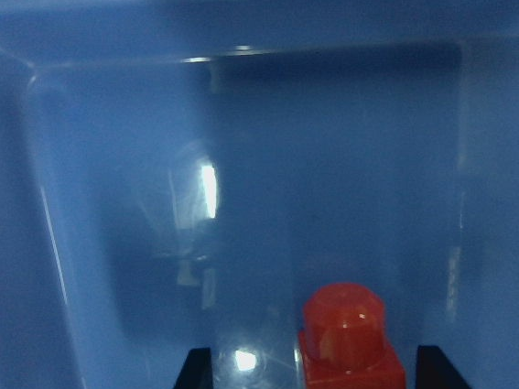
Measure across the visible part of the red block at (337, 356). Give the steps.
True size ≈ 3.7 cm
Endpoints: (299, 358), (396, 355)
Apparent size = √((396 - 299)² + (358 - 355)²) = 97 px
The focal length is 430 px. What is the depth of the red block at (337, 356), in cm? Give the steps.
Depth = focal length · true size / apparent size = 430 · 3.7 / 97 = 16.4 cm
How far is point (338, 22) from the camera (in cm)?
15.1
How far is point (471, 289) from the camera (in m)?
0.188
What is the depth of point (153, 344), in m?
0.184
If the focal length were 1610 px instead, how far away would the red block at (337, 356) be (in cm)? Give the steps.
Depth = focal length · true size / apparent size = 1610 · 3.7 / 97 = 61.4 cm
